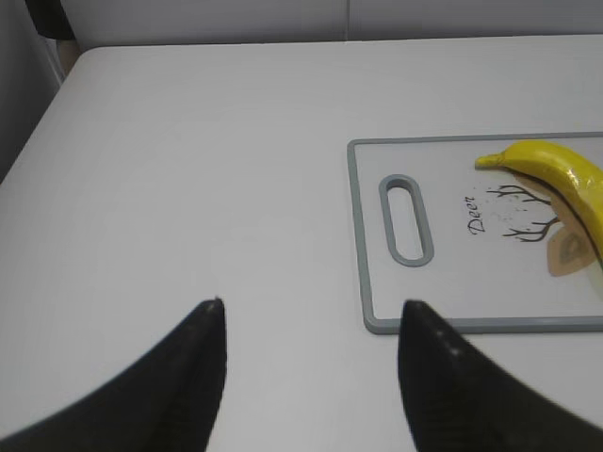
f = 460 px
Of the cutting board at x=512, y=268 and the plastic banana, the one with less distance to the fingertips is the cutting board.
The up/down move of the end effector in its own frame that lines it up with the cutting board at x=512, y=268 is 11.4 cm down.
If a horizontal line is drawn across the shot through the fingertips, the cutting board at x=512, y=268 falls above it.
